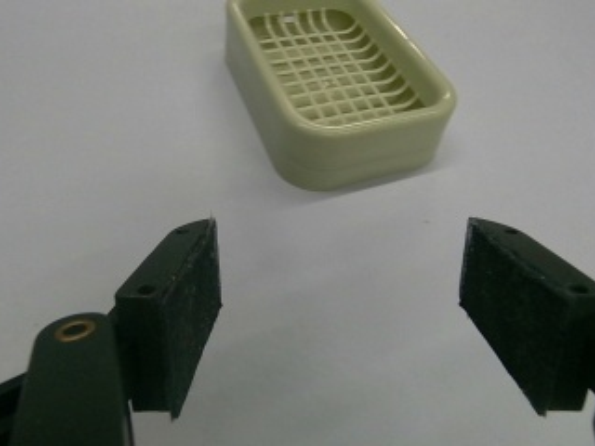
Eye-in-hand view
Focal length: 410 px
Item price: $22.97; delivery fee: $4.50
The point at (460, 354) vs the green soap dish at (337, 88): is the first one farther from the camera? Return a boolean. -> false
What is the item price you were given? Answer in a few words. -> $22.97
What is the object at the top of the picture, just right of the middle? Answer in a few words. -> A pale green soap dish
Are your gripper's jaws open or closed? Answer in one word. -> Open
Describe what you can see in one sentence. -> A pale green plastic soap dish with a grid insert sits on a plain white surface, with the two dark jaws of my gripper in the foreground.
What's the z-distance of the point at (36, 264) from the camera? -> 6.0 inches
From where the camera is, is the point at (421, 118) the more distant one compared to the point at (88, 39)? Return a boolean. -> false
